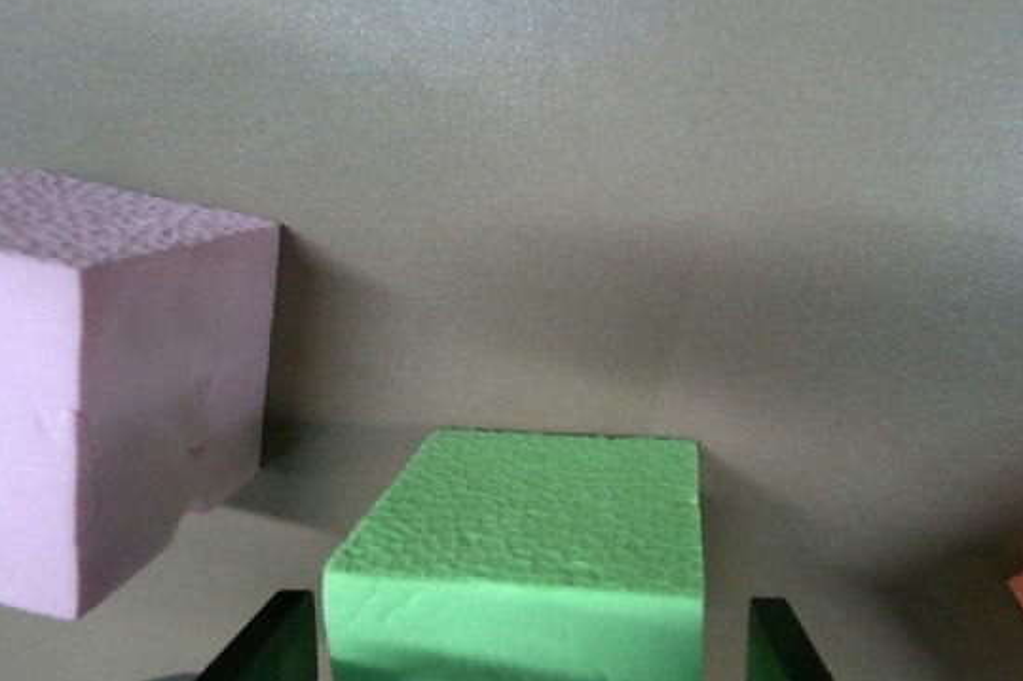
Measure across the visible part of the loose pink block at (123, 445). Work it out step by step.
True size ~ 8.0 cm
Edges: (123, 190), (123, 583)
Size in the image = 583 - 190 = 393 px
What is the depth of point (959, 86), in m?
0.14
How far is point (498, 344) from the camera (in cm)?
16.4
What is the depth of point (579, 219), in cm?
15.4
